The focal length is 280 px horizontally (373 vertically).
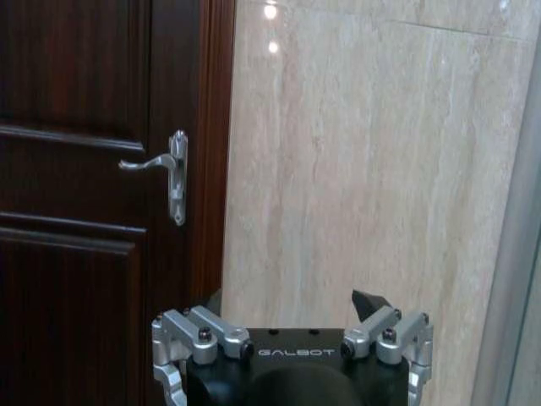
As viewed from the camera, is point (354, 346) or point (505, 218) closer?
point (354, 346)

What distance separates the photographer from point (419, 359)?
143mm

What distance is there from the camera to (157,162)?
542mm

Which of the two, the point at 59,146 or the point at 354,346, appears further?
the point at 59,146

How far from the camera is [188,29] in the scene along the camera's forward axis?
0.559 meters

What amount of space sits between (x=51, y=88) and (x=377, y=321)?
2.364 ft

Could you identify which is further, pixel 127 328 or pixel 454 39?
pixel 127 328

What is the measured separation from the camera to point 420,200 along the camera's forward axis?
0.497 m

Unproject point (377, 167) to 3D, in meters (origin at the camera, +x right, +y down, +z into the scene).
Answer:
(0.188, -0.051, 0.489)

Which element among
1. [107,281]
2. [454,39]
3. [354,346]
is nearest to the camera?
[354,346]

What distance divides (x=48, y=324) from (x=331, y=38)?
30.87 inches

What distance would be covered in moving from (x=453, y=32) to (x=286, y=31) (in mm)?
283

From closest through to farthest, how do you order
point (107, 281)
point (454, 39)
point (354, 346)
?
1. point (354, 346)
2. point (454, 39)
3. point (107, 281)

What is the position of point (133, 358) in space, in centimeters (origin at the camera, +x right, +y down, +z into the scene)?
(-33.6, 27.7, 65.4)

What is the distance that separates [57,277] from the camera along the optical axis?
626 millimetres

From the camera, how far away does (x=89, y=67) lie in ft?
1.867

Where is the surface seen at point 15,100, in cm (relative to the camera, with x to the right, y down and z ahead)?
(-54.7, -16.7, 57.7)

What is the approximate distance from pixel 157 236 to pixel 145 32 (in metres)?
0.324

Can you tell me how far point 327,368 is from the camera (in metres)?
0.113

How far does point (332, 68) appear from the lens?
0.467 m

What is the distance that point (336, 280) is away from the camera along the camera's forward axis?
20.33 inches

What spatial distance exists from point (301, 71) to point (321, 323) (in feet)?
1.156

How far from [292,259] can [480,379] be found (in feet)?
1.364
